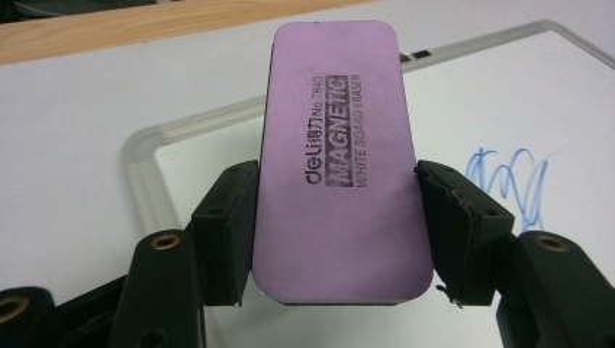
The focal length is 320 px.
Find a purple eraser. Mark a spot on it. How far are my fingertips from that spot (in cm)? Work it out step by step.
Where the fingertips would meet: pixel (336, 192), depth ≈ 11.2 cm
Purple eraser: pixel (343, 242), depth ≈ 8.4 cm
Forward = object depth - fingertip depth = 8.4 - 11.2 = -2.8 cm
Right of the fingertips ≈ -0.1 cm
Down from the fingertips ≈ 1.2 cm
Straight-line distance = √(forward² + right² + down²) = √((-2.8)² + (-0.1)² + 1.2²) = 3.0 cm
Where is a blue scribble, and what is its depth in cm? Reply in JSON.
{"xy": [505, 176], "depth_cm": 21.2}
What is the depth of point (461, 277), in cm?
7.3
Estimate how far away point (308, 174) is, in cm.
9.0
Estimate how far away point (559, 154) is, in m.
0.231
